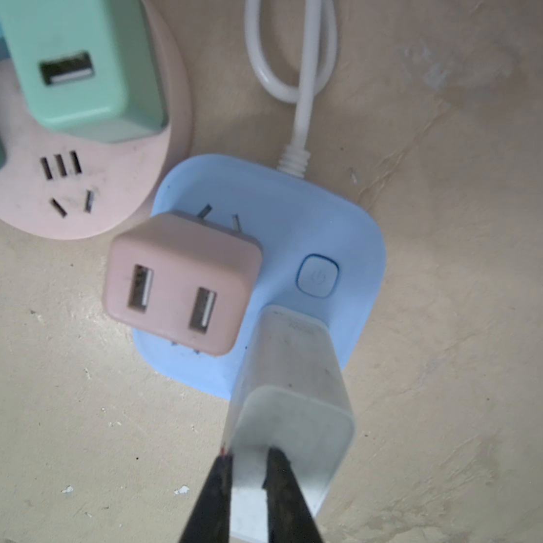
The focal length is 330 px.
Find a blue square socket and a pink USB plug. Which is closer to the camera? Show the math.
Blue square socket: at (294, 223), depth ~ 12.7 cm
Pink USB plug: at (180, 283), depth ~ 8.9 cm
Comparison: 8.9 < 12.7
Closer: pink USB plug
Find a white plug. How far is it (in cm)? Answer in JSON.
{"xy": [289, 375], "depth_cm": 9.4}
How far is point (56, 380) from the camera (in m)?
0.197
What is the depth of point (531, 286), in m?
0.157
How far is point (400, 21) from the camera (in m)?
0.129
